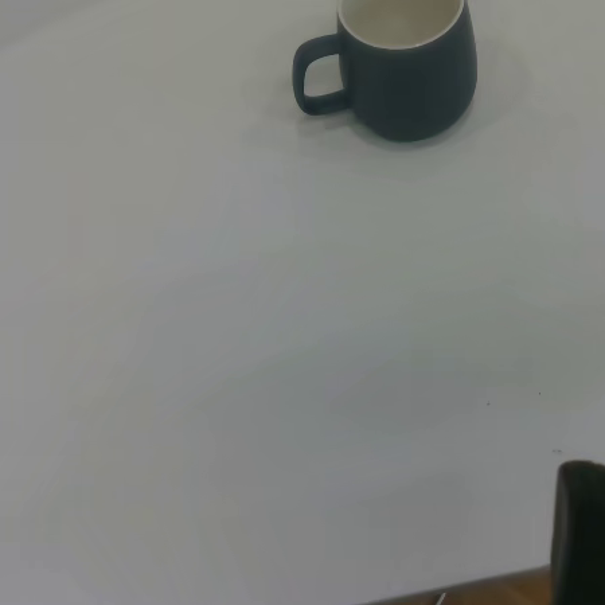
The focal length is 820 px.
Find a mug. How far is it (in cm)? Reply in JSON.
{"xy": [406, 53], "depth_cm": 49.6}
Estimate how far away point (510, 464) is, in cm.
46.8
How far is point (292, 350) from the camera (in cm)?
50.8
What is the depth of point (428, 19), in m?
0.545
